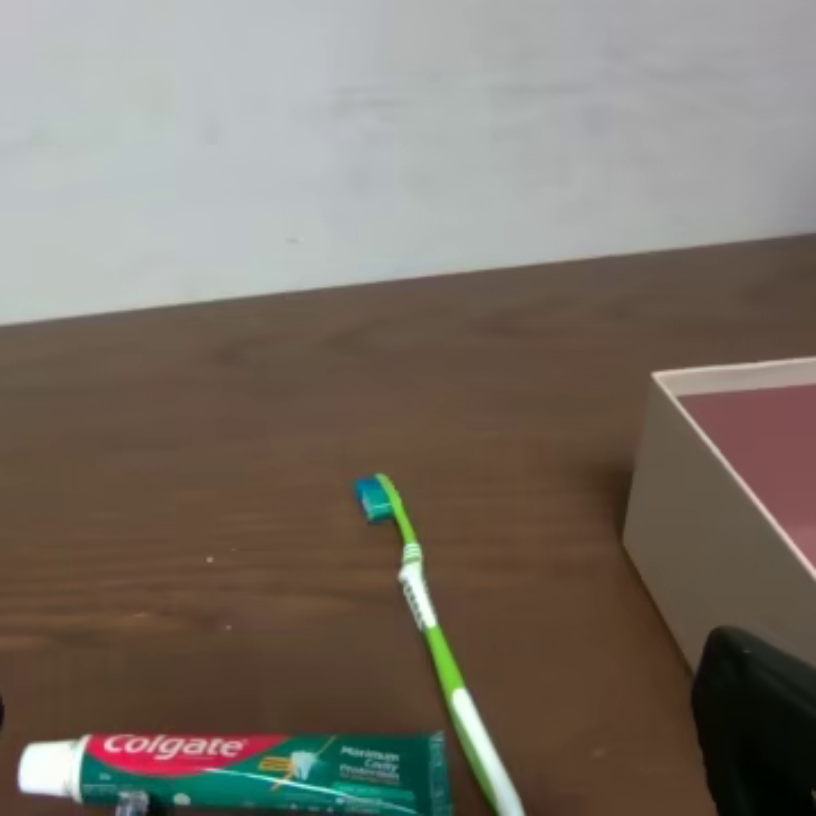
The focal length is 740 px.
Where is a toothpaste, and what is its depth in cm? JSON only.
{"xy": [268, 771], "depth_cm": 24.4}
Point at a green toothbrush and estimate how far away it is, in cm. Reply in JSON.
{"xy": [379, 497], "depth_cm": 37.5}
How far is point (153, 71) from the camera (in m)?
0.526
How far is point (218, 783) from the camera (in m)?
0.246
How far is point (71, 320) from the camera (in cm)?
61.0
